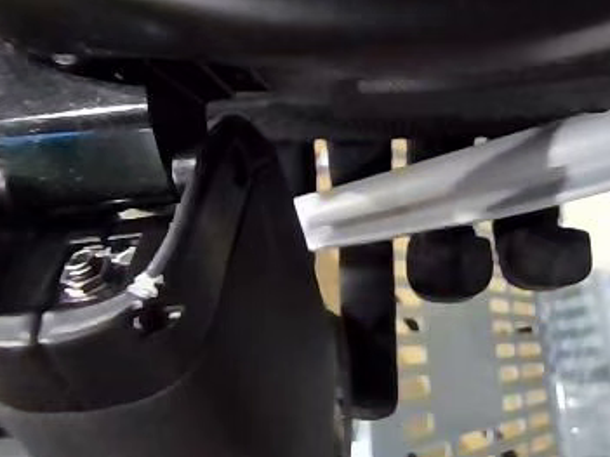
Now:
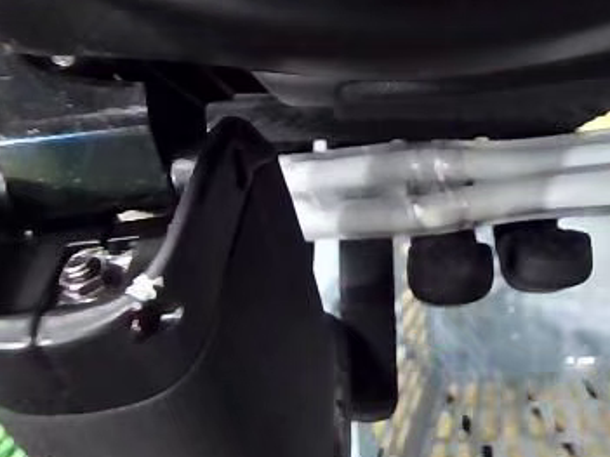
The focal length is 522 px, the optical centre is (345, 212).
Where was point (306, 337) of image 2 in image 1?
on the gripper
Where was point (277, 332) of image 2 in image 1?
on the gripper
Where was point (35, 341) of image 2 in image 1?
on the gripper
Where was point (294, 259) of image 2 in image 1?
on the gripper
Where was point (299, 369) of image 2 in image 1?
on the gripper
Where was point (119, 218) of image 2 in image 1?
moved
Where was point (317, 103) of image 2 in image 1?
on the gripper
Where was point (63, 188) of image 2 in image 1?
on the gripper
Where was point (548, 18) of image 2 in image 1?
on the gripper
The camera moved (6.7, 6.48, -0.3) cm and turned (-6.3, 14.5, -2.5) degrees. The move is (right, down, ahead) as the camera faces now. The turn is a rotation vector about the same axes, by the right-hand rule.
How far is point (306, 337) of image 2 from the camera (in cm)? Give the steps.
Same point in image 1: it moves with the camera, so can't triangulate
Depth ~ 7.8 cm
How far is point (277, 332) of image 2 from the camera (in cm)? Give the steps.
Same point in image 1: it moves with the camera, so can't triangulate
Depth ~ 6.9 cm
